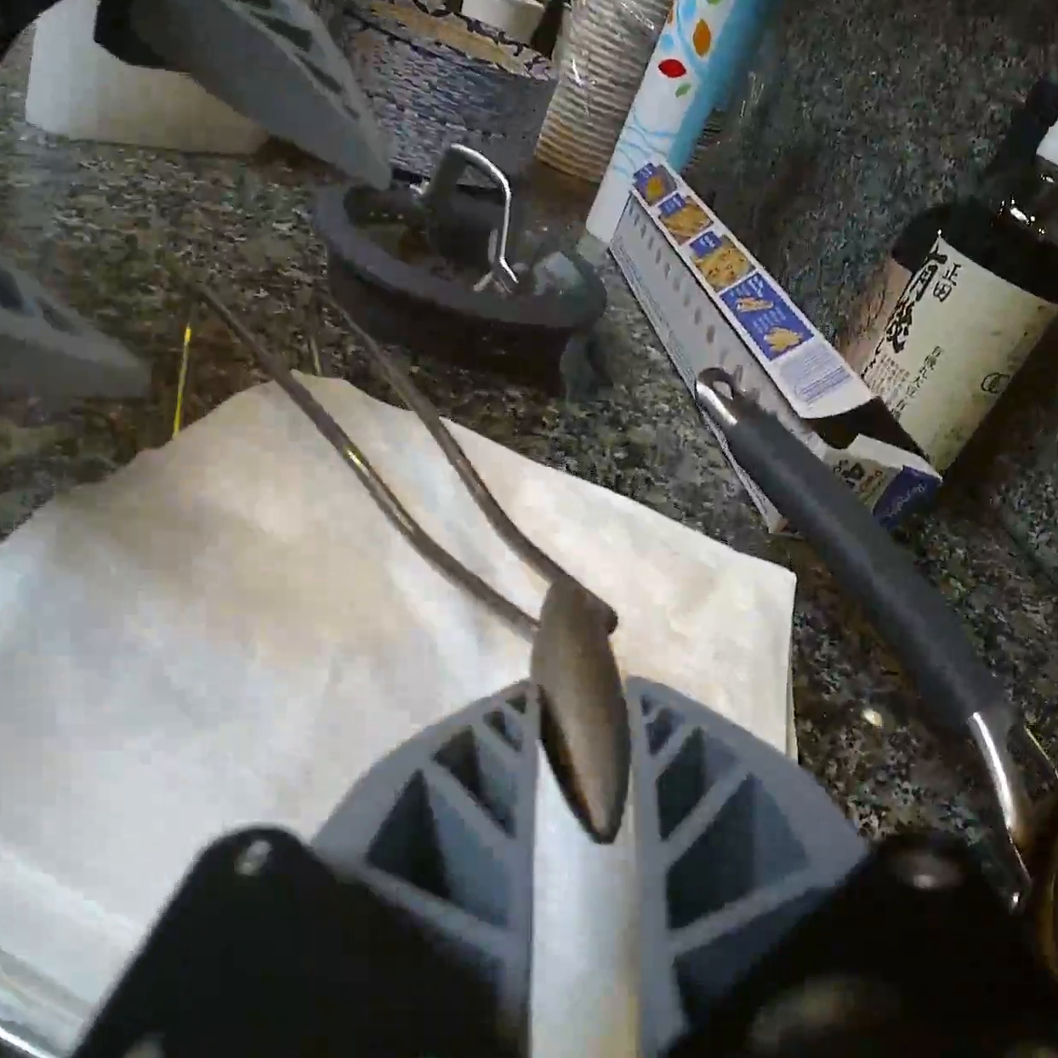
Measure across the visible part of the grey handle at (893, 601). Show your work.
True size ≈ 14.9 cm
Opposite edges: (745, 395), (1017, 773)
Size in the image = √((1017 - 745)² + (773 - 395)²) = 466 px
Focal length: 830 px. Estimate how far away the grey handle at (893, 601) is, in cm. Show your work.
Depth = focal length × true size / size in the image = 830 × 14.9 / 466 = 26.5 cm
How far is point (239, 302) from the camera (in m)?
0.36
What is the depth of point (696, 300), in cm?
45.5
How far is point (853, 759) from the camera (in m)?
0.27
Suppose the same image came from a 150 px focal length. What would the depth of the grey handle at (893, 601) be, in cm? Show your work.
Depth = focal length × true size / size in the image = 150 × 14.9 / 466 = 4.8 cm
